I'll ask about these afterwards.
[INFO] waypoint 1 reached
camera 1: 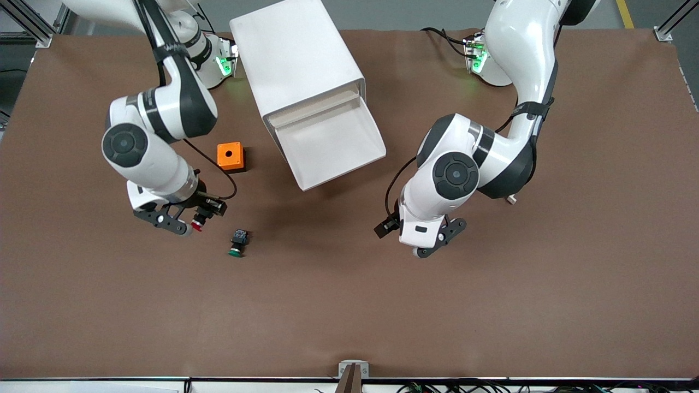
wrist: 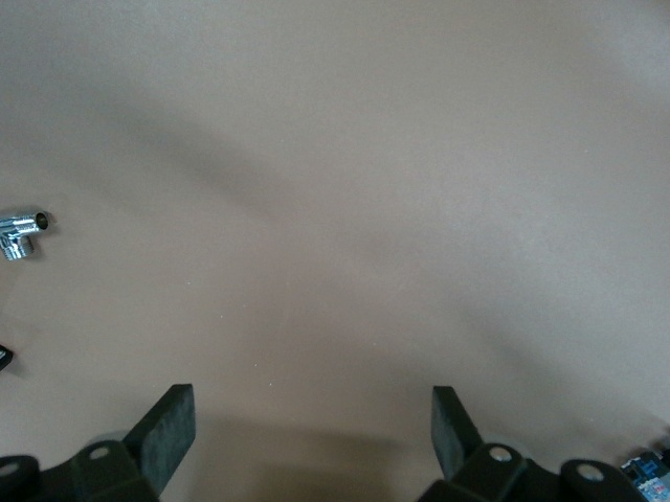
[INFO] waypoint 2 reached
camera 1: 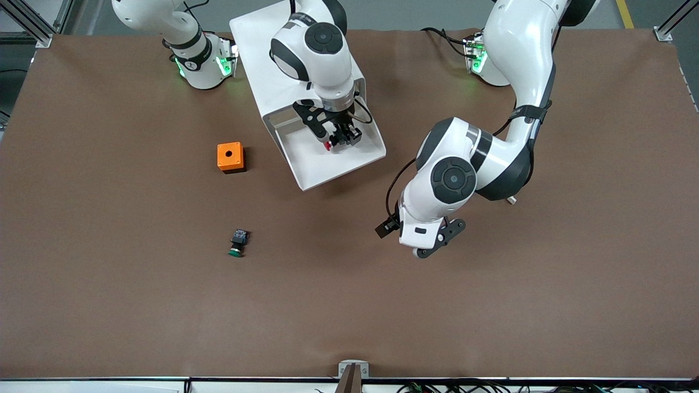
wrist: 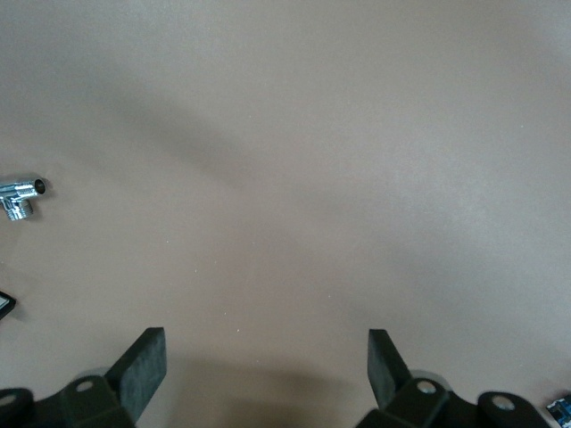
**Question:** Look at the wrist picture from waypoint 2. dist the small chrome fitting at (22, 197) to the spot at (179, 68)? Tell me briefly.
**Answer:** That's roughly 0.191 m.

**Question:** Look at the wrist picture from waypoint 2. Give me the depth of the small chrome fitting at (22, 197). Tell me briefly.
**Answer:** Around 0.321 m.

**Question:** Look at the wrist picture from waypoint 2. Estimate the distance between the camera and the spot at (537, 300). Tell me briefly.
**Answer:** It's about 0.387 m away.

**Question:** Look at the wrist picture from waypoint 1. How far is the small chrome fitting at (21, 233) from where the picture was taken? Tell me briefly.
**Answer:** Maybe 0.328 m.

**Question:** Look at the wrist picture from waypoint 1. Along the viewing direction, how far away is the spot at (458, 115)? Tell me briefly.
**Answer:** Maybe 0.328 m.

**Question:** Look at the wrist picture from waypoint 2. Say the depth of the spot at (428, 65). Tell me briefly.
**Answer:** It's about 0.306 m away.

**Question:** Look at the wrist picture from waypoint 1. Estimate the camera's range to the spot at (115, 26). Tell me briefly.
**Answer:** Looks like 0.299 m.

